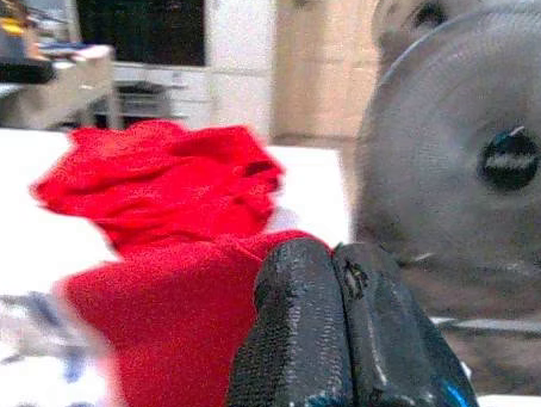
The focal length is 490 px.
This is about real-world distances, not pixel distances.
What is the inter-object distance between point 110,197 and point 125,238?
68 millimetres

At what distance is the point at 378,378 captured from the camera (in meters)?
0.057

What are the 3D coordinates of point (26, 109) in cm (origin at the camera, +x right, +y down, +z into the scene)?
(-58.4, -22.4, 119.2)

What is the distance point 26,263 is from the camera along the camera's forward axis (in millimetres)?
388

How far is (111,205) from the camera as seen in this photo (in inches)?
20.07

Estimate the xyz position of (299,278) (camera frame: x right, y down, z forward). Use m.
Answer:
(0.004, 0.011, 0.072)

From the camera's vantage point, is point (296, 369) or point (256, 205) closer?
point (296, 369)

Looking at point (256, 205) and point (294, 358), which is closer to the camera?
point (294, 358)

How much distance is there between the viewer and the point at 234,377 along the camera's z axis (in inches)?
2.54

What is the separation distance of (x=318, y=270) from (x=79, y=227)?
41.4 cm

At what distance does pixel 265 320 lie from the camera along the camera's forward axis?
6.7cm

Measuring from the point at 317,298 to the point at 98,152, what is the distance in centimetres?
67.9

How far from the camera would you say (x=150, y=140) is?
73.0cm

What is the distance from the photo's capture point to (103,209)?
511 millimetres

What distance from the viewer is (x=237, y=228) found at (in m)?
0.500

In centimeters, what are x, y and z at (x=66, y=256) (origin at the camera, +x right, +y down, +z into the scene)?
(-16.6, 4.3, 39.8)

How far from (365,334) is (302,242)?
2.7cm

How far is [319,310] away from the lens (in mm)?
66

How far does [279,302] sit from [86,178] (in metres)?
0.533

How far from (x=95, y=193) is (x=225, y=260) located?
465mm
